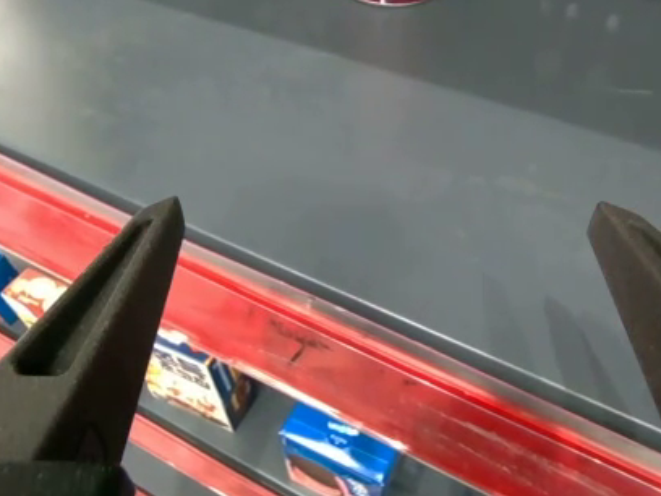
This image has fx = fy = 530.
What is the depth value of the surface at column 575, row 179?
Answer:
23.9 centimeters
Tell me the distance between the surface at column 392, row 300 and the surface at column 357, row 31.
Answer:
19.0 centimeters
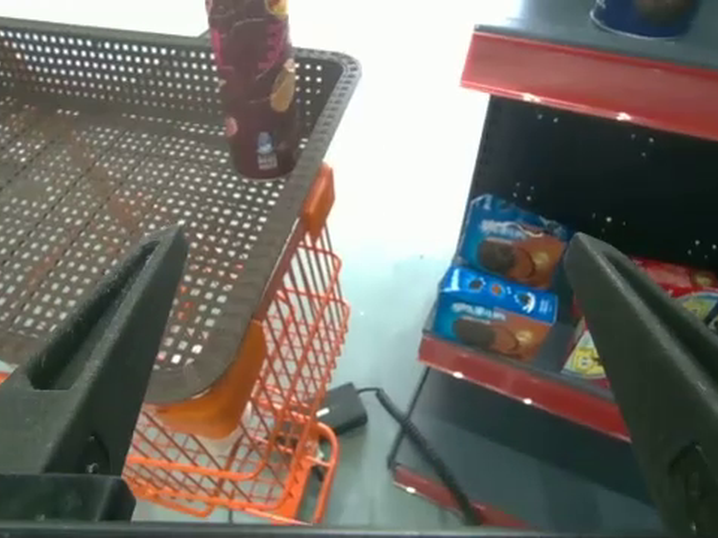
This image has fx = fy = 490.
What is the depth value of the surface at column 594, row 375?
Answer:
61.2 centimeters
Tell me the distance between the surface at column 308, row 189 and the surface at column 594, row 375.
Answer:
46.9 centimeters
